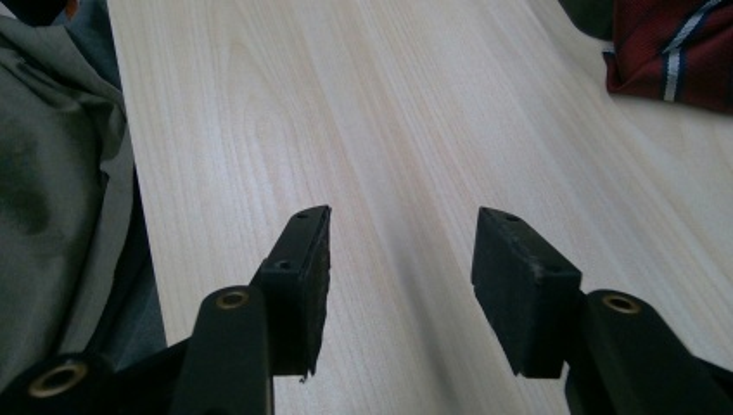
Camera-to-point at 481,182 range?
A. 8 centimetres
B. 17 centimetres

B.

Next: the point at 177,130 or the point at 640,87, which is closer to the camera?
A. the point at 640,87
B. the point at 177,130

A.

How far from the camera would you say the point at 249,248 is?
A. 17 centimetres
B. 10 centimetres

A.

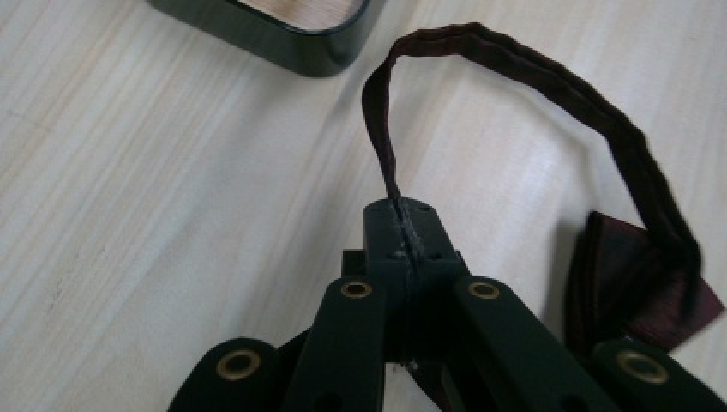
Camera-to-point at 552,287 range?
A. 14 centimetres
B. 3 centimetres
C. 30 centimetres
D. 7 centimetres

A.

How far from the camera would you say the point at 660,126 is?
A. 36 centimetres
B. 24 centimetres
C. 15 centimetres

C.

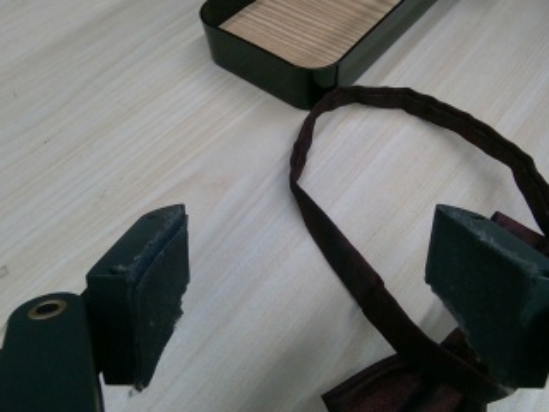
Camera-to-point at 175,81 range?
A. 11 centimetres
B. 24 centimetres
C. 5 centimetres

B.

How far from the camera would you say the point at 131,127 is?
A. 22 centimetres
B. 44 centimetres

A.

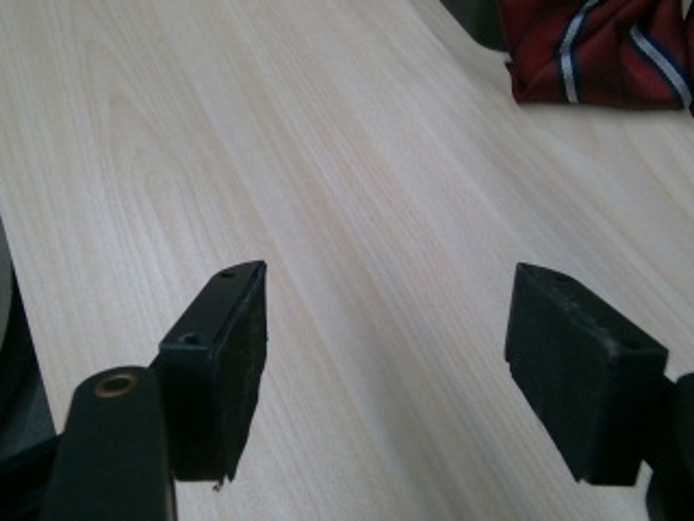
Camera-to-point at 159,111 range?
A. 6 centimetres
B. 22 centimetres
C. 11 centimetres
D. 3 centimetres

B.

How far from the camera would you say the point at 491,463 is?
A. 16 centimetres
B. 34 centimetres
C. 7 centimetres

A.

